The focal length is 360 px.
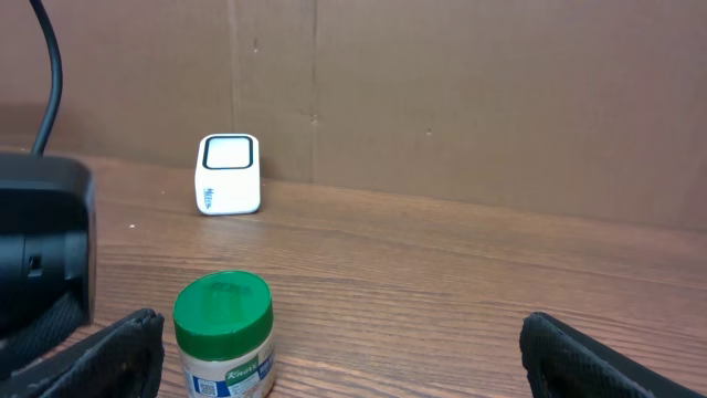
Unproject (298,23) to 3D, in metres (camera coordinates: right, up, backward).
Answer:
(-0.080, 0.271, -0.557)

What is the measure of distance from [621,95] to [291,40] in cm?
50.1

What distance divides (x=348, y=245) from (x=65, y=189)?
0.37m

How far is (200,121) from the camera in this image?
65.6cm

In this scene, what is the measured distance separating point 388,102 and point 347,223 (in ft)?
0.69

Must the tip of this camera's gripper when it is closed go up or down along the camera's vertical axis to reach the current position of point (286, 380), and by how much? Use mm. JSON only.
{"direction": "down", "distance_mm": 114}

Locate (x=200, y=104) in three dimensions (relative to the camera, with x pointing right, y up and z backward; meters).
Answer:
(-0.270, 0.167, -0.643)

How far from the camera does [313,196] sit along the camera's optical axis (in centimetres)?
60.9

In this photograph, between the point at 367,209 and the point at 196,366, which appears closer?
the point at 196,366

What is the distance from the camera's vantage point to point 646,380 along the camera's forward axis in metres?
0.06

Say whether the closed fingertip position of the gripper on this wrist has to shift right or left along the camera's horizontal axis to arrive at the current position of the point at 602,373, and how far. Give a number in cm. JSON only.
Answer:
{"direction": "right", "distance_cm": 4.7}

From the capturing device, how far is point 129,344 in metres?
0.08

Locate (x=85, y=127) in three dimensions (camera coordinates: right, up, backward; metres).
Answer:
(-0.530, 0.140, -0.711)

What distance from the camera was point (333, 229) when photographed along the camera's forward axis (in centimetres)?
51.5

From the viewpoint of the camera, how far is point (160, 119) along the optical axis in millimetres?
671

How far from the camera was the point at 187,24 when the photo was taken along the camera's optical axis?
59.1 cm

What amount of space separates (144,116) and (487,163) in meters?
0.63

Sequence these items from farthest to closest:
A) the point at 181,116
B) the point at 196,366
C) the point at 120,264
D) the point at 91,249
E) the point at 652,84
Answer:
the point at 181,116 → the point at 652,84 → the point at 120,264 → the point at 196,366 → the point at 91,249

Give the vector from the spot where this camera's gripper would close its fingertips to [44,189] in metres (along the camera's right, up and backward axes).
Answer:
(-0.107, 0.038, -0.030)

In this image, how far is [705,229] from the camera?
56.7 centimetres

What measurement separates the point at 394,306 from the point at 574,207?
0.40 m

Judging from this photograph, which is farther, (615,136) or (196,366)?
(615,136)

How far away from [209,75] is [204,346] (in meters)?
0.52

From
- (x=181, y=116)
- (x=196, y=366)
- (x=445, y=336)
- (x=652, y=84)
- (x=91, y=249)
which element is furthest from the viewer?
(x=181, y=116)

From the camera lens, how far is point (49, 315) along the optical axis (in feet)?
0.43

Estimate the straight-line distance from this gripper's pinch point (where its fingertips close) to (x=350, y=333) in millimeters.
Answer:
261

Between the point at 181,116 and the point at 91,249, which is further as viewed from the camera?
the point at 181,116
